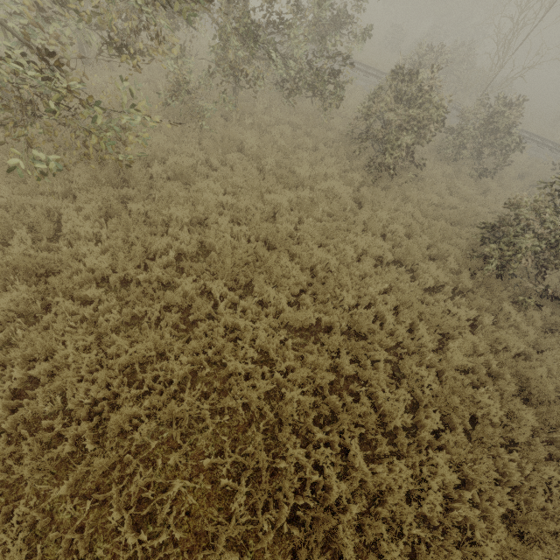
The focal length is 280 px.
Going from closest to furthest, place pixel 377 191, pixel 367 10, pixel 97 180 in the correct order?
pixel 97 180 < pixel 377 191 < pixel 367 10

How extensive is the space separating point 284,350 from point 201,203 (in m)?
4.80

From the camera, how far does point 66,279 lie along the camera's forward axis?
5.45 meters

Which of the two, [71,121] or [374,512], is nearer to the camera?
[374,512]

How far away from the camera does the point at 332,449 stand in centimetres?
529

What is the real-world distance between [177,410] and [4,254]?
4678mm

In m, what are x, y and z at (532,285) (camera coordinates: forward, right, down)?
(9.10, 8.21, 0.18)

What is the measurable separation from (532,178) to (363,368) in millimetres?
18133

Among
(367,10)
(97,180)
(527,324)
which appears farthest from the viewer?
(367,10)

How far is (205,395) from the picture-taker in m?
5.28

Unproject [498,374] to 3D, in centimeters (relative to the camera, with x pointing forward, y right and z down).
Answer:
(726, 566, 244)

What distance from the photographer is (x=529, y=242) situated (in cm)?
789

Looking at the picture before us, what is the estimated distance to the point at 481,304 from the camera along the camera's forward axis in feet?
26.2

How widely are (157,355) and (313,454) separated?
3.42 meters

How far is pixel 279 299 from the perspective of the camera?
656cm

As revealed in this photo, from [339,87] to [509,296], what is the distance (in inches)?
362

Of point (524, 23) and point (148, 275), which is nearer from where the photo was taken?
point (148, 275)

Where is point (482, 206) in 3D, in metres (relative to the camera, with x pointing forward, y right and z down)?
(12.54, 9.07, -3.27)

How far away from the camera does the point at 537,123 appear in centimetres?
2586

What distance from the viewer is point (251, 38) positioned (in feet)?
23.6

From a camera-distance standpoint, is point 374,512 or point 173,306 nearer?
point 374,512

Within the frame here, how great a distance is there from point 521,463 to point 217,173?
10.5m
